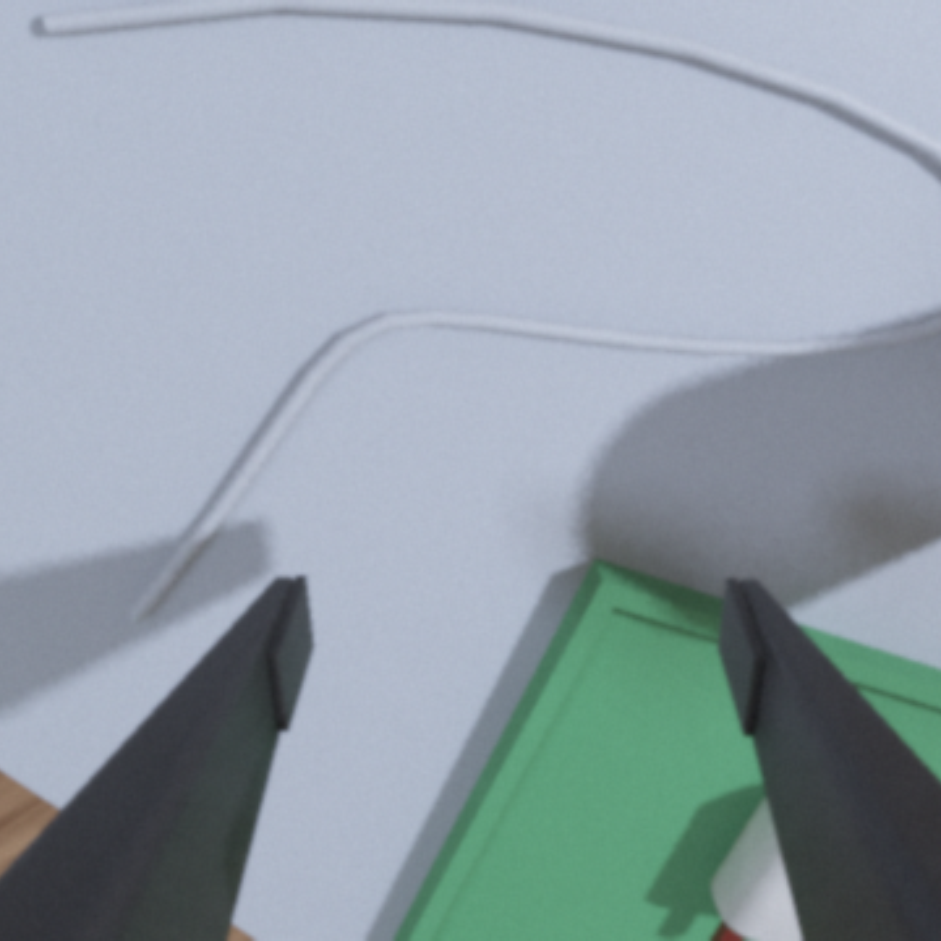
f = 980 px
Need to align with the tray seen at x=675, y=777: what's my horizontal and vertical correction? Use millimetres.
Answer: right: 45, then down: 110
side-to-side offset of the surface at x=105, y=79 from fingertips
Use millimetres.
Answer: left: 77
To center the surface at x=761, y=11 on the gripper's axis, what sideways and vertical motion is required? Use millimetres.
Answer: right: 46, then up: 82
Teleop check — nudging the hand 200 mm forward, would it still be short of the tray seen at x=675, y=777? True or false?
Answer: false
